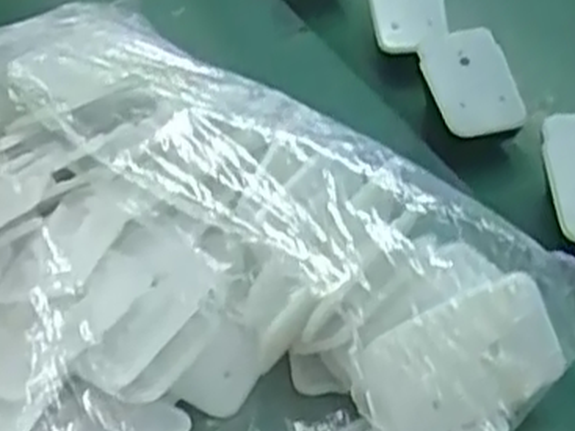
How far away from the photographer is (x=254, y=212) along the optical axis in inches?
13.91

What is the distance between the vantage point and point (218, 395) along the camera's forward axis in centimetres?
35.8

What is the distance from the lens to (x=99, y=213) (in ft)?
1.142

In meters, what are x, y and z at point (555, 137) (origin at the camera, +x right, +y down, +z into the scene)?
(0.119, -0.035, 0.408)

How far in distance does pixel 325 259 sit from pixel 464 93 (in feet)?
0.563

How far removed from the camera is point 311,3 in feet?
1.928

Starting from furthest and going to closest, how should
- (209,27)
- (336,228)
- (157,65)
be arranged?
1. (209,27)
2. (157,65)
3. (336,228)

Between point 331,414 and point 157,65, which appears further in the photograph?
point 157,65

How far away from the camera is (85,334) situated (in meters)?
0.307

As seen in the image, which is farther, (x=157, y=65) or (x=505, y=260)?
(x=157, y=65)

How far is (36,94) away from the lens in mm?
370

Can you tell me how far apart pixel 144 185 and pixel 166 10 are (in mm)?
252

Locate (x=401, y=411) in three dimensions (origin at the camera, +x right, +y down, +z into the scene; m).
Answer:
(0.040, 0.068, 0.321)

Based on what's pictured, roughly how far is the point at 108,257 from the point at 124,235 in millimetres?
13

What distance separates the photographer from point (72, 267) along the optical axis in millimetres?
317

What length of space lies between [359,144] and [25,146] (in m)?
0.137

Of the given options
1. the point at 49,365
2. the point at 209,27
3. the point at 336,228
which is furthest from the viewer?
the point at 209,27

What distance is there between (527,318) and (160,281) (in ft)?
0.437

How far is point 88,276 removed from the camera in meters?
0.320

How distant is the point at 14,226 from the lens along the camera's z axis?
1.113 feet

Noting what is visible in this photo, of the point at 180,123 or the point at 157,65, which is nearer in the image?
the point at 180,123

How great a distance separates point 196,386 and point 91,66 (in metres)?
0.138

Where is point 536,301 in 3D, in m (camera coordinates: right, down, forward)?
(0.088, 0.030, 0.324)
